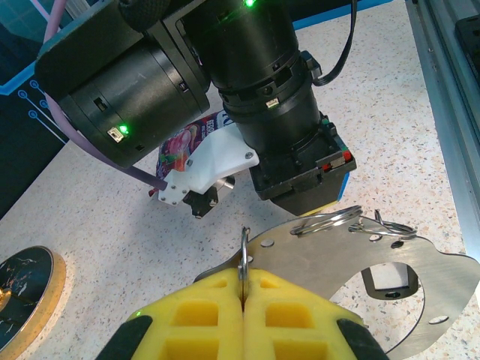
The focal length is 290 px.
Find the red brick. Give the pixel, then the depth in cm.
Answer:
not in the image
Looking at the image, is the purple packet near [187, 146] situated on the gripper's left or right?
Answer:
left
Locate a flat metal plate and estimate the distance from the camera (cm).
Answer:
[450, 285], 12 centimetres
